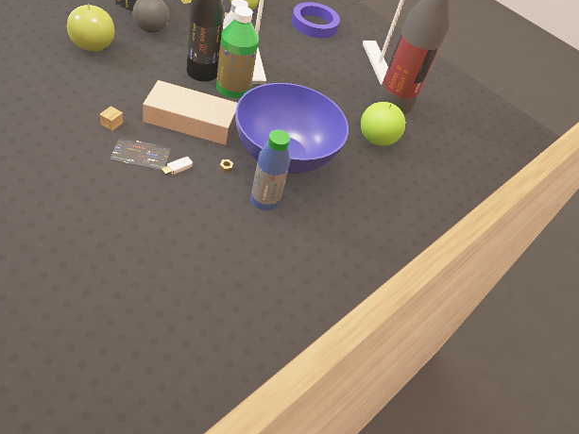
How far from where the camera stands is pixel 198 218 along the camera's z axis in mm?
838

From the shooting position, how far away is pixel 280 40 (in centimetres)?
118.8

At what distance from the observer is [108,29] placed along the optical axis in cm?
100.9

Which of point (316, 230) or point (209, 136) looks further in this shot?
point (209, 136)

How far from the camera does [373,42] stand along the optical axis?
48.35 inches

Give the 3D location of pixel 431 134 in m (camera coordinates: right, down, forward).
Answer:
(0.277, -0.161, 1.076)

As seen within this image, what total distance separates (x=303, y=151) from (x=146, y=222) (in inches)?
12.12

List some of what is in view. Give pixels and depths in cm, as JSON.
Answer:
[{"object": "block", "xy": [111, 118], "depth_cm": 90.9}, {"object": "card", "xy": [141, 153], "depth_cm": 90.1}, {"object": "ball", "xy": [150, 13], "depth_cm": 106.5}, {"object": "box", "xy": [190, 112], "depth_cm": 92.7}]

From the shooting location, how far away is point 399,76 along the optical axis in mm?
1039

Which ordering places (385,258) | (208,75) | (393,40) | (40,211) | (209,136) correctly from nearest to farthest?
(40,211) → (385,258) → (209,136) → (208,75) → (393,40)

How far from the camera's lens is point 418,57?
99.7 centimetres

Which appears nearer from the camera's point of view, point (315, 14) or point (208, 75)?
point (208, 75)

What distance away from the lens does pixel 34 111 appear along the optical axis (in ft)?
3.01

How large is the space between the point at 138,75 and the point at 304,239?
461 mm

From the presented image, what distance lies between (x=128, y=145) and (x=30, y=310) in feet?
1.05

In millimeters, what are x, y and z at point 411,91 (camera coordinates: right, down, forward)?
(234, -240, 1057)

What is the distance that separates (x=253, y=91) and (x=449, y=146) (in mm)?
396

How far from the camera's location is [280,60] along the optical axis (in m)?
1.14
